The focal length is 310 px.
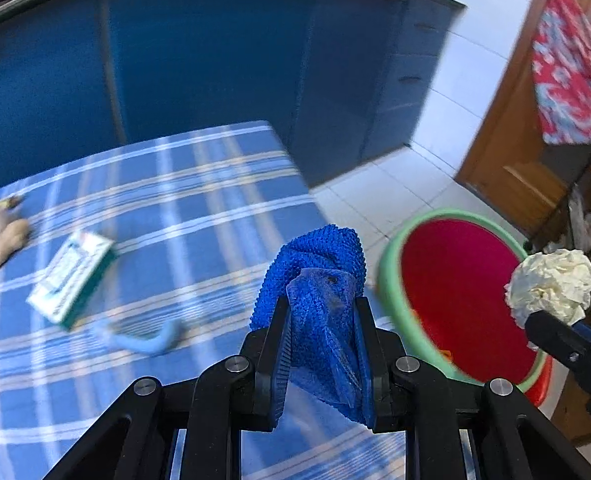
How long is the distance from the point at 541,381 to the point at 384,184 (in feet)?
3.44

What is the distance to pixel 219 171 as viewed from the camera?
1.099 feet

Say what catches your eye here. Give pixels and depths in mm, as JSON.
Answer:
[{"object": "checked cloth", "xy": [174, 235], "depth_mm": 273}, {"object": "blue cabinets", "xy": [213, 55], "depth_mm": 532}]

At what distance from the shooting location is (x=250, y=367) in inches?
3.22

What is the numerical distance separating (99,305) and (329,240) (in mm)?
207

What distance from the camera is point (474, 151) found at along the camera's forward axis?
1.15 m

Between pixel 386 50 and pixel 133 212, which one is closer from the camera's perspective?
pixel 133 212

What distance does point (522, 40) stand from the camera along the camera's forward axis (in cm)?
72.0

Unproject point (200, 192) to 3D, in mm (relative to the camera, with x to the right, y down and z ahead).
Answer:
(-101, -49, 310)

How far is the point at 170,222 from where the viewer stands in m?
0.28

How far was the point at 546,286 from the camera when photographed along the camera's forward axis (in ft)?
0.41

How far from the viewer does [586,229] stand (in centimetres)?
70.8

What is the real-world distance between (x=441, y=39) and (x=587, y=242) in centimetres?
97.4

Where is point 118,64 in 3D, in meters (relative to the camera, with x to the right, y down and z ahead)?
(-0.328, -0.307, 0.417)

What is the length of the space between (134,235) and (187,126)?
0.44 meters

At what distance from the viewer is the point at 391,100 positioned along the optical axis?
1.05 metres

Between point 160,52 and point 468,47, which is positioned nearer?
point 160,52

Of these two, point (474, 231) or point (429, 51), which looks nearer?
point (474, 231)
